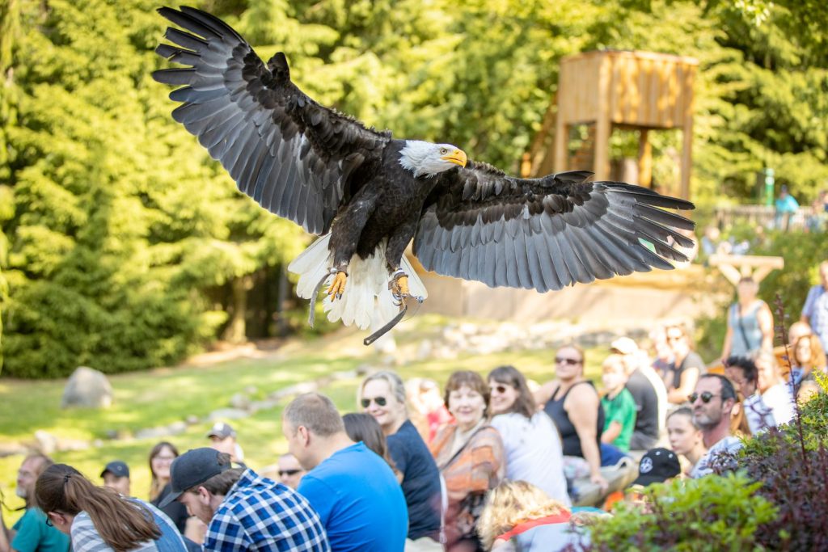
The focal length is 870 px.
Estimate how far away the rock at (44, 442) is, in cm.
978.9
